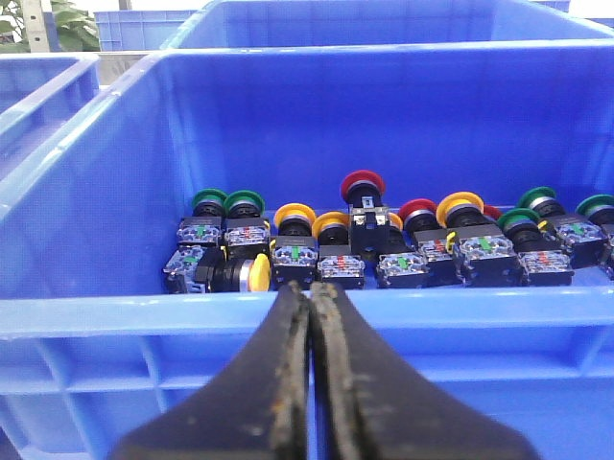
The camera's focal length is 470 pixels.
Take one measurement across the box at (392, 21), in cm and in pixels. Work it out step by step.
Real span ~ 41.3 cm
Edge pixels: (183, 24), (573, 19)
Span in the image = sqrt((573 - 183)**2 + (24 - 19)**2) = 390 px
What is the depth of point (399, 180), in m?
0.453
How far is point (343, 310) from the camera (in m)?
0.097
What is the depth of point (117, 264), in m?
0.282
